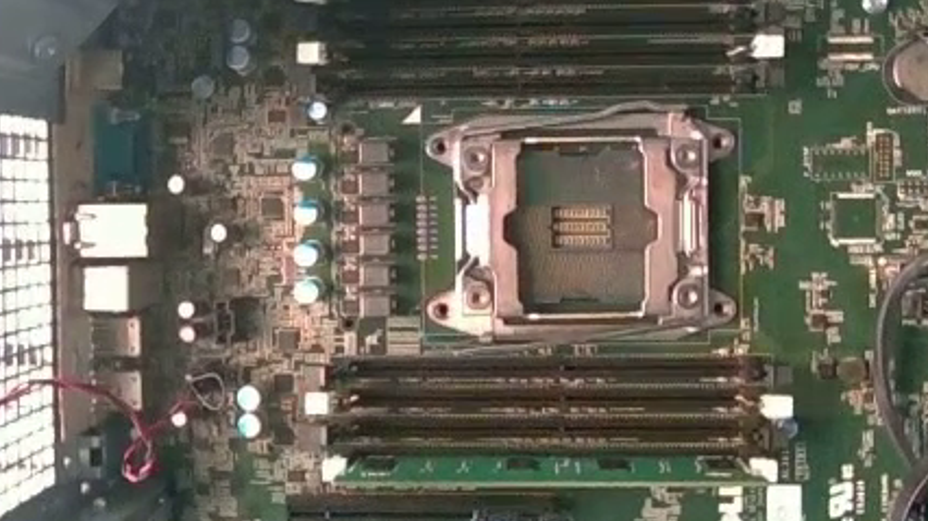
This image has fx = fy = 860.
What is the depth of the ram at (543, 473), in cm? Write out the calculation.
Real span ≈ 13.0 cm
Opposite edges: (338, 473), (748, 473)
Span in the image = 748 − 338 = 410 px
Distance = focal length × real span ÷ span in the image = 860 × 13.0 ÷ 410 = 27.3 cm
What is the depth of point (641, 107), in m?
0.286
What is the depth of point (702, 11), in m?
0.286
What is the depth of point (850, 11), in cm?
28.6
